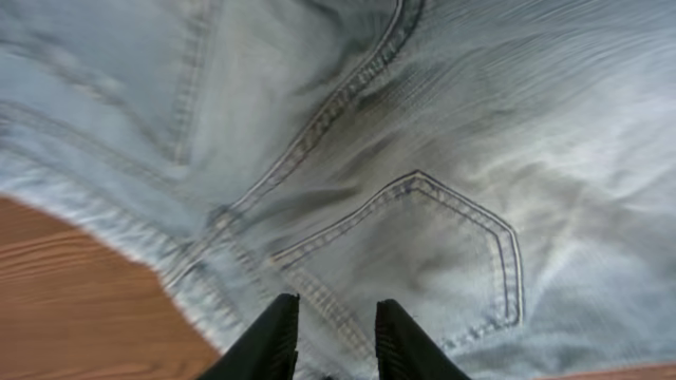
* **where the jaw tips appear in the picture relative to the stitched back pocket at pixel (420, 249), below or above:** below
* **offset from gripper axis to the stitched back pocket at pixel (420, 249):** right 5.4 centimeters, down 6.1 centimeters
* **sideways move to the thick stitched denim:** right 0.4 centimeters
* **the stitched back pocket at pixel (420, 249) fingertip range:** 14.0 centimeters
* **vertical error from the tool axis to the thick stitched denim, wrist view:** up 0.3 centimeters
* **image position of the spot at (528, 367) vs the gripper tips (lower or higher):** lower
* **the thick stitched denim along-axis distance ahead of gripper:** 12.1 centimeters
